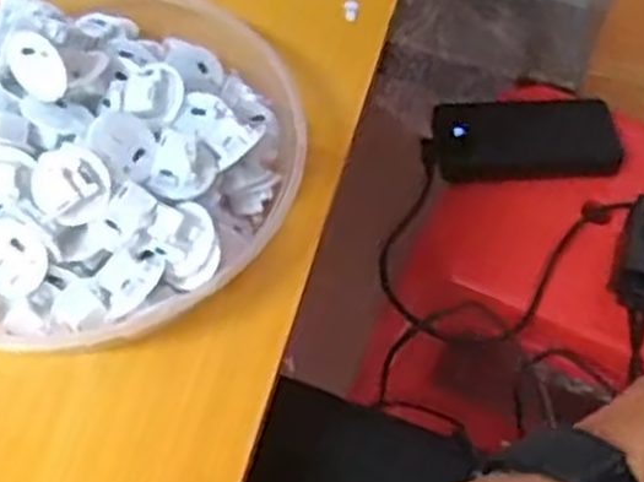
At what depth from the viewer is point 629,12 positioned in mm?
1019

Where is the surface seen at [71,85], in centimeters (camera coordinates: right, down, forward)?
(-11.7, -7.3, 45.6)

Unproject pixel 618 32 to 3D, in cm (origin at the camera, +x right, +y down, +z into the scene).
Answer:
(32.3, -22.7, 103.8)

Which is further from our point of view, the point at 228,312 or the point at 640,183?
the point at 640,183

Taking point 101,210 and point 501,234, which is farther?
point 501,234

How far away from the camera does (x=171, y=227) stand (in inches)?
16.71

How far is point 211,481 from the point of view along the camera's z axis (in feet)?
1.35

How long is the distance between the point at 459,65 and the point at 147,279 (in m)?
0.86

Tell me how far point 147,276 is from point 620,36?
776 millimetres

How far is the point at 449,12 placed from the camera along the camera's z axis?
1230mm

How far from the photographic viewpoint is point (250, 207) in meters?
0.48

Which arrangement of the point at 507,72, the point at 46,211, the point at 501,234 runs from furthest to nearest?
the point at 507,72 → the point at 501,234 → the point at 46,211

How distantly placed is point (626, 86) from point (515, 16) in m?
0.23

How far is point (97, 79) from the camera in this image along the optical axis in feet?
1.52

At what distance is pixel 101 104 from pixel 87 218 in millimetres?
69

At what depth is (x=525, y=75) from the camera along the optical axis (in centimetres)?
117.0

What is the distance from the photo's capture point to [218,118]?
45.4 cm

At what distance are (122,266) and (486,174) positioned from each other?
464 mm

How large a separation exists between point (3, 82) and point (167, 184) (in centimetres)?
9.2

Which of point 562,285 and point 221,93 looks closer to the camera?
point 221,93

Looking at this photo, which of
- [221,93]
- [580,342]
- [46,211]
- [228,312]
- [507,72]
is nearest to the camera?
[46,211]

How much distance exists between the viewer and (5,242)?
1.371ft

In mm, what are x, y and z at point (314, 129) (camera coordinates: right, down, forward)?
(-4, -61, 522)
